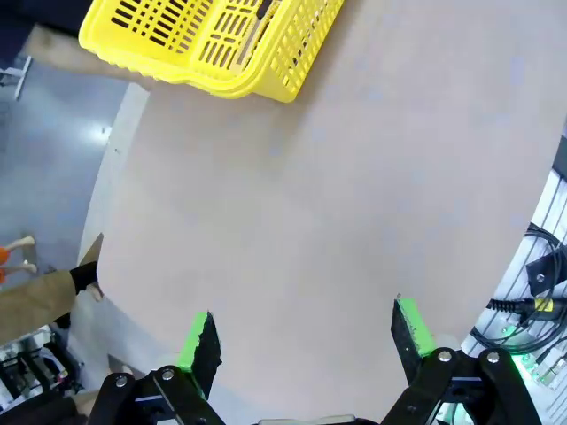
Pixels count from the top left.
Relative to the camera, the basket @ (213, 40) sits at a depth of 423 millimeters.
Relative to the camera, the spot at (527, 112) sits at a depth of 320 millimeters.
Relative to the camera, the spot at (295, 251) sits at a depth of 430 millimeters.
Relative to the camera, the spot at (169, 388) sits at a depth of 91 millimeters.
